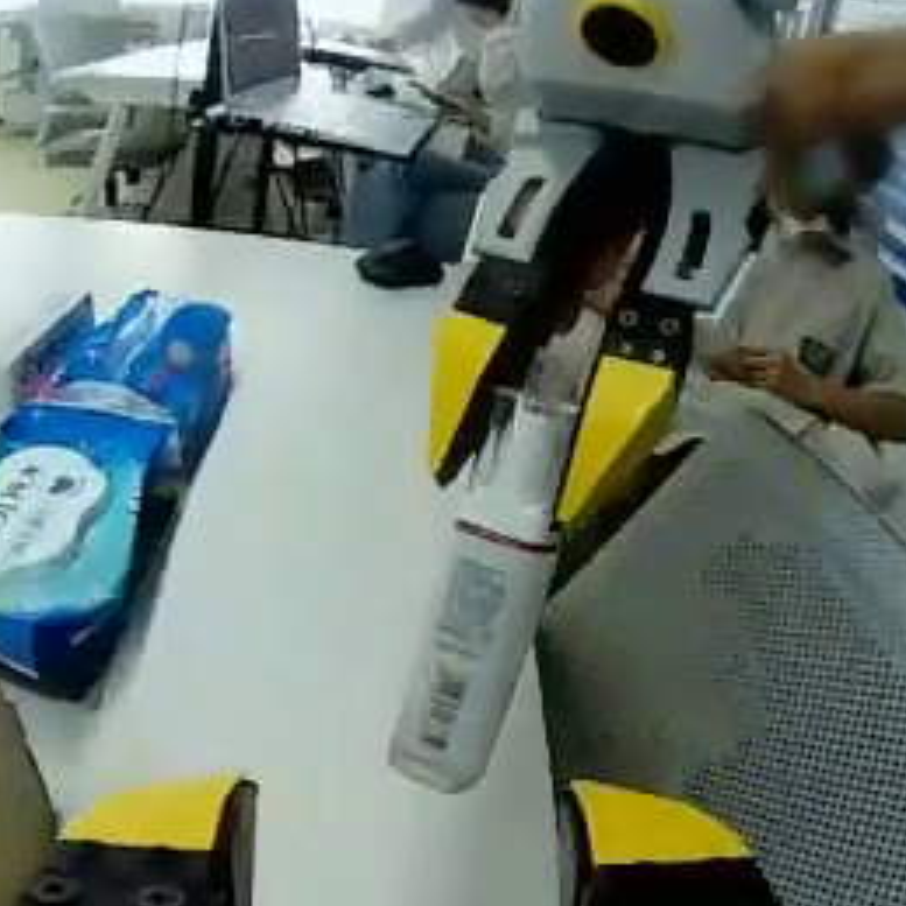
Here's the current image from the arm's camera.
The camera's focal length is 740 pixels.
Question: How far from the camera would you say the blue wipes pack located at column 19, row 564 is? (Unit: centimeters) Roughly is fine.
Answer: 29 cm.

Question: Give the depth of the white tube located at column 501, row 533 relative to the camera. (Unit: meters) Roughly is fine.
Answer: 0.19 m.

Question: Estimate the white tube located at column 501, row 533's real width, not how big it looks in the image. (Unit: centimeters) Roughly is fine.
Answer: 3 cm.

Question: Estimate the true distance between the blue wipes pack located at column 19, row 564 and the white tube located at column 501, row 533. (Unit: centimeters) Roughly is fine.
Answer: 22 cm.

